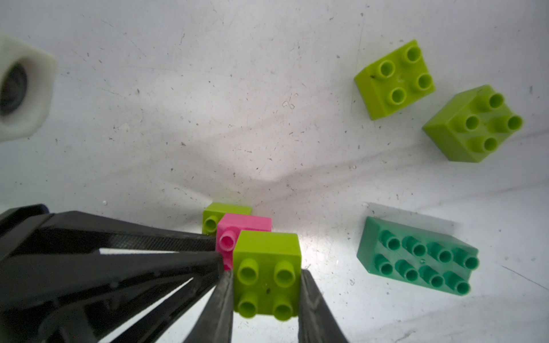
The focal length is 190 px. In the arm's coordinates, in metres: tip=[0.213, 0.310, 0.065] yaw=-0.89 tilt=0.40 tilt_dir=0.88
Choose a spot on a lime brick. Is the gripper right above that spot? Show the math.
Lime brick: at (267, 267)
Going straight down, the gripper lands at: (269, 280)
Gap right in the picture: about 0.000 m
Gap up in the picture: about 0.011 m
Picture right, in the arm's axes = (cos(yaw), sin(yaw)) = (cos(-0.89), sin(-0.89)) = (0.629, -0.777)
Picture up, in the arm's axes = (-sin(yaw), cos(yaw)) = (0.777, 0.629)
Move = gap right * picture right + gap up * picture up = 0.000 * (0.629, -0.777) + 0.011 * (0.777, 0.629) = (0.009, 0.007) m
Target = tip + move = (0.213, 0.310) + (0.009, 0.007) = (0.222, 0.317) m
Length of the move = sqrt(0.009^2 + 0.007^2) = 0.011 m
Lined up (within 0.02 m)? 0.011 < 0.02, so yes
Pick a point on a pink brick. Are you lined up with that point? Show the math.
Pink brick: at (243, 226)
Going straight down, the gripper lands at: (269, 280)
Gap right in the picture: about -0.018 m
Gap up in the picture: about 0.019 m
Picture right, in the arm's axes = (cos(yaw), sin(yaw)) = (cos(-0.89), sin(-0.89)) = (0.629, -0.777)
Picture up, in the arm's axes = (-sin(yaw), cos(yaw)) = (0.777, 0.629)
Move = gap right * picture right + gap up * picture up = -0.018 * (0.629, -0.777) + 0.019 * (0.777, 0.629) = (0.003, 0.026) m
Target = tip + move = (0.213, 0.310) + (0.003, 0.026) = (0.216, 0.336) m
Length of the move = sqrt(0.003^2 + 0.026^2) = 0.026 m
Lined up (within 0.02 m)? 0.026 >= 0.02, so no
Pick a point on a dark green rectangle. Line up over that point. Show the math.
Dark green rectangle: at (416, 255)
Going straight down, the gripper lands at: (269, 280)
Gap right in the picture: about 0.089 m
Gap up in the picture: about 0.001 m
Picture right, in the arm's axes = (cos(yaw), sin(yaw)) = (cos(-0.89), sin(-0.89)) = (0.629, -0.777)
Picture up, in the arm's axes = (-sin(yaw), cos(yaw)) = (0.777, 0.629)
Move = gap right * picture right + gap up * picture up = 0.089 * (0.629, -0.777) + 0.001 * (0.777, 0.629) = (0.057, -0.069) m
Target = tip + move = (0.213, 0.310) + (0.057, -0.069) = (0.270, 0.241) m
Length of the move = sqrt(0.057^2 + (-0.069)^2) = 0.089 m
Lined up before moving (within 0.02 m)? 0.089 >= 0.02, so no
